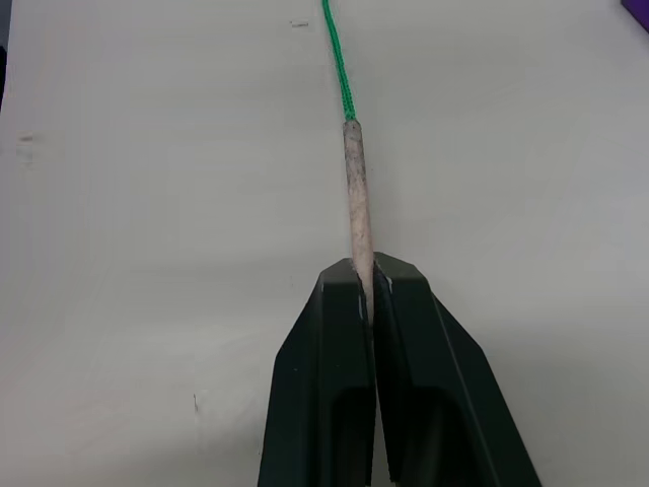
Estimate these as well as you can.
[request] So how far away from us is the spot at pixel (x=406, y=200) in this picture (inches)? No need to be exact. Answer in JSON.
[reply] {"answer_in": 5}
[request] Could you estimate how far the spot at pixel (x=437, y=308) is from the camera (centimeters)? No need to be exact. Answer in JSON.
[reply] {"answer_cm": 7}
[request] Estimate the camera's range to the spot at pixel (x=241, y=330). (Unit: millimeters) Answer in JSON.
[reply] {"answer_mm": 100}
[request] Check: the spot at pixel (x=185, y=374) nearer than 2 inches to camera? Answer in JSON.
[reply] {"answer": false}
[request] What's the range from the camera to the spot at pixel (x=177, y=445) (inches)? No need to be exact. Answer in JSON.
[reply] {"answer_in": 4}
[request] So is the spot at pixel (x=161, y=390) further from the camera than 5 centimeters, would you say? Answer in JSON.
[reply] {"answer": true}
